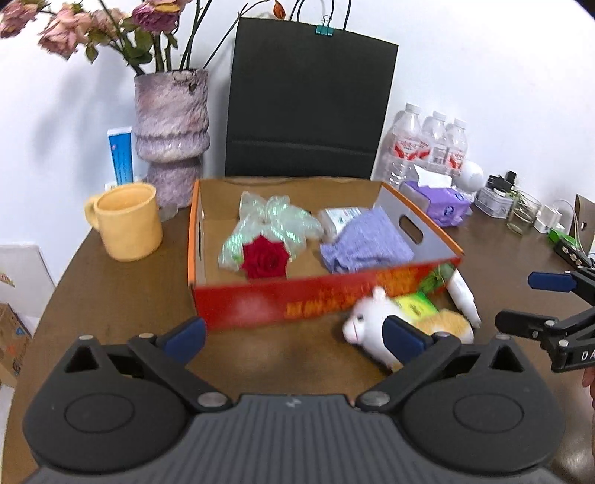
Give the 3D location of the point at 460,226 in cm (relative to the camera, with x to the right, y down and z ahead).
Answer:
(38.5, -5.6, 56.1)

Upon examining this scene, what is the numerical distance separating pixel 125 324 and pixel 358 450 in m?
0.299

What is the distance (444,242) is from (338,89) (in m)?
0.282

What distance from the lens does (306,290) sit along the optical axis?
10.32 inches

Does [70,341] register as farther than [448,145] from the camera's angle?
No

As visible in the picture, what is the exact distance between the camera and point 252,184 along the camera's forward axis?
426 millimetres

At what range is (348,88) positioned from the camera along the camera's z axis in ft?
1.248

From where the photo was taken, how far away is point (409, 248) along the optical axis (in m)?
0.424

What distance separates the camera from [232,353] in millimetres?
256

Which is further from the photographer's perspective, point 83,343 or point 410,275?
point 410,275

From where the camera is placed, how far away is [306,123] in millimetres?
408

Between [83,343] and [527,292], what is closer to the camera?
[83,343]

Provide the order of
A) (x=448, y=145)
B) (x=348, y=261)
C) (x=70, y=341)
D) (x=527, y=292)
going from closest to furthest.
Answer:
(x=70, y=341) < (x=348, y=261) < (x=527, y=292) < (x=448, y=145)

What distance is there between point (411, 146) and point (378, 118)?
0.150 metres

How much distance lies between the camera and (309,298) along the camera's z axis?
273 mm

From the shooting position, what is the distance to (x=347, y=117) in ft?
1.344

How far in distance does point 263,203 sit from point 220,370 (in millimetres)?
246

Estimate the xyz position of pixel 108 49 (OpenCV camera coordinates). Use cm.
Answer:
(-36.6, -39.5, 34.2)

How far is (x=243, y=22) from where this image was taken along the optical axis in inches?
11.78

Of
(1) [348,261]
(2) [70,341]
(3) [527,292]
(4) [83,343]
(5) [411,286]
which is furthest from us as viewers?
(3) [527,292]

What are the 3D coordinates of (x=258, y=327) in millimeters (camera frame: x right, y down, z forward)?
(-38, 82, 286)

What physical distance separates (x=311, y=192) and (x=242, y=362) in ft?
1.006

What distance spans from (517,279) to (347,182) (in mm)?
396
